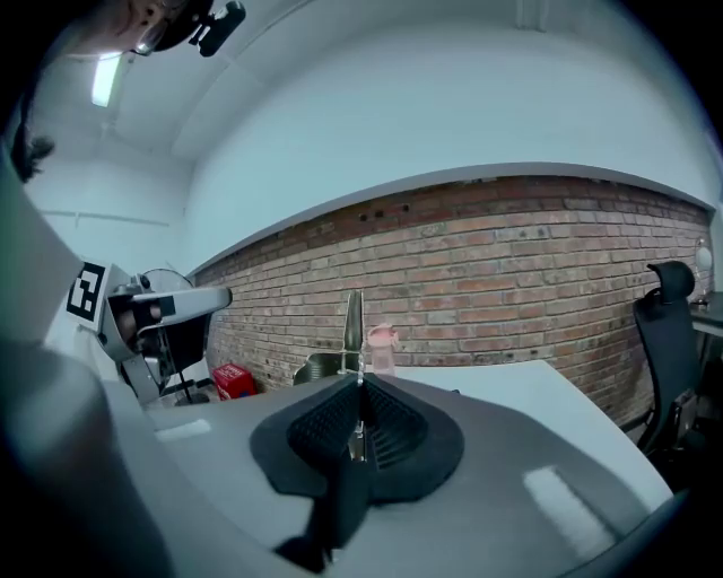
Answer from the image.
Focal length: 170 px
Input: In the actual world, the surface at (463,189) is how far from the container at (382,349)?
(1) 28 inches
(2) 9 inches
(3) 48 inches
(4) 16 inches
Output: (1)
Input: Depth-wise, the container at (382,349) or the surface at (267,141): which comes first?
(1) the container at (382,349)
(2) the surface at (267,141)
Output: (1)
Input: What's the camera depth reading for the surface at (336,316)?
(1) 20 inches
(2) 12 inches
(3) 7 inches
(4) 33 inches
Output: (4)
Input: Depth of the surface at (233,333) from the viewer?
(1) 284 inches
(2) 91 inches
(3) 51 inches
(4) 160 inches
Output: (3)
